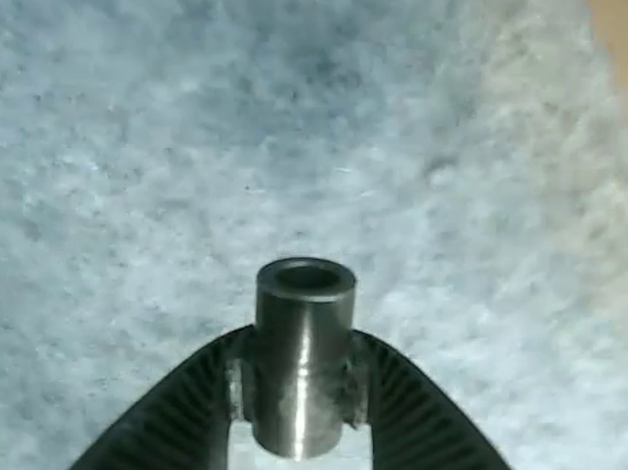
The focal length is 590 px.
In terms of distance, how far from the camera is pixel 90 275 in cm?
17.6

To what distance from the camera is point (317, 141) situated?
0.167m

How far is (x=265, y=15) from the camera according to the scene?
0.158 meters

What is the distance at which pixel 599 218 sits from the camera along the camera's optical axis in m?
0.174

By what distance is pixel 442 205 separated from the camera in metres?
0.173

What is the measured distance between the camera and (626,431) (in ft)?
0.637

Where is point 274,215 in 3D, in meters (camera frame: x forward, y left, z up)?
(0.173, 0.011, 0.006)

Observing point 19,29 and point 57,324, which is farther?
point 57,324

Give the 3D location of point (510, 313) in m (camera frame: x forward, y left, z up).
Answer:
(0.182, -0.061, -0.024)

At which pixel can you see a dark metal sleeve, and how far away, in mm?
[304, 312], 105 mm

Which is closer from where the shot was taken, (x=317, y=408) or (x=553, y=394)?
(x=317, y=408)

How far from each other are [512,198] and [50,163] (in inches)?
5.16

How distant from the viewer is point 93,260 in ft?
0.574

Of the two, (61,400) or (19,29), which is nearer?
(19,29)

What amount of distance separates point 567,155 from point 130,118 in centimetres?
12.3

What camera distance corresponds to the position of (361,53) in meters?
0.161

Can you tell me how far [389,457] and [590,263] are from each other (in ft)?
0.380

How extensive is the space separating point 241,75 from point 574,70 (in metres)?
0.092
